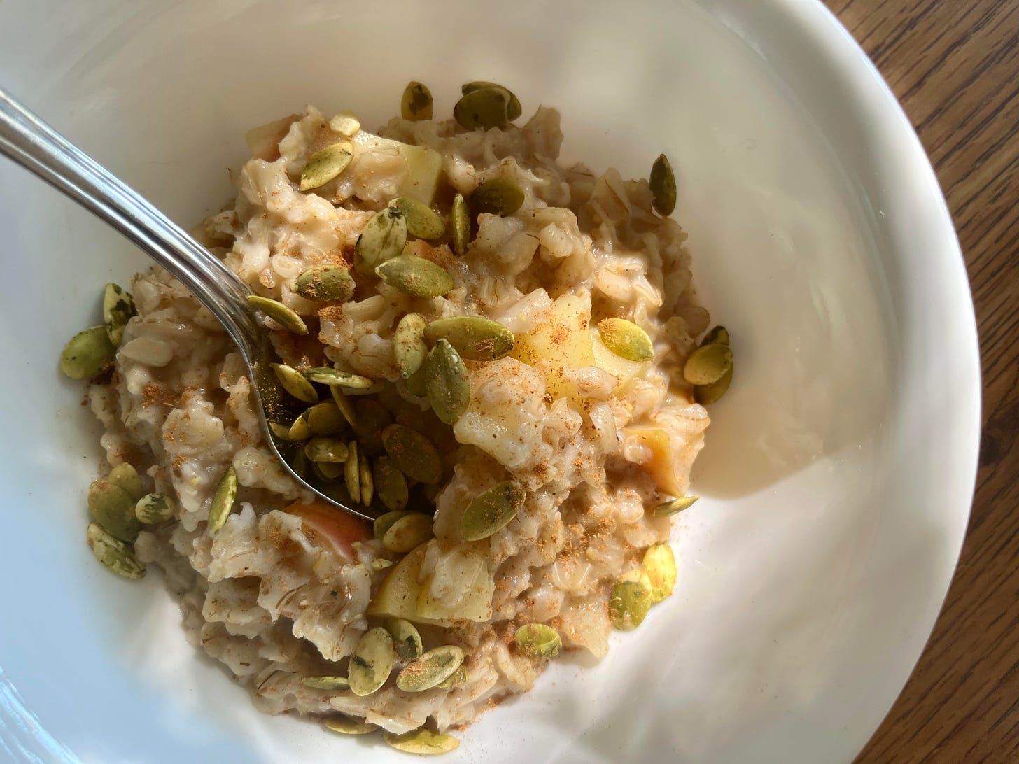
Operator: What distance separates the pumpkin seed near (472,336) from the camera? Use inches.
Robot: Relative to the camera, the pumpkin seed near (472,336) sits at a depth of 5.2 inches.
Operator: how far between the pumpkin seed near (472,336) and the spot at (411,506)
Use inches.
Robot: The straight-line distance between the pumpkin seed near (472,336) and the spot at (411,506) is 1.2 inches.
Operator: Measure the spot at (150,418) to the spot at (325,140), straight line. Use inches.
Robot: The direct distance between the spot at (150,418) and the spot at (325,140) works out to 2.0 inches.
Operator: What depth does the camera see the spot at (150,418) at? Use inches.
Robot: From the viewpoint of this photo, the spot at (150,418) is 5.5 inches away.
Operator: the depth at the spot at (30,192)? Use inches.
Robot: In this image, the depth of the spot at (30,192) is roughly 5.4 inches.
Operator: So how far away from us is the spot at (325,140) in this picture? Use inches.
Robot: The distance between the lens and the spot at (325,140) is 5.9 inches.
Operator: Along the viewing direction, how far away is the spot at (411,506)? Use inches.
Robot: Seen from the camera, the spot at (411,506) lies at a depth of 5.7 inches.
